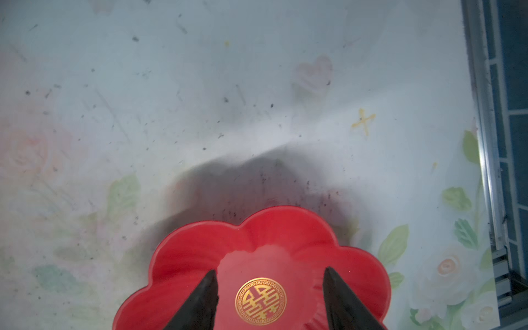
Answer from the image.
how much left or right till im lined up with the red flower-shaped plate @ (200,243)
Answer in a sentence.
The lateral shift required before the jaws line up with the red flower-shaped plate is 60mm to the left.
How far forward of the tool tip is the red flower-shaped plate, along the tool axis? Answer in a sentence.
Ignoring sideways offset, the red flower-shaped plate is ahead of the fingertips along the tool axis by 62mm.
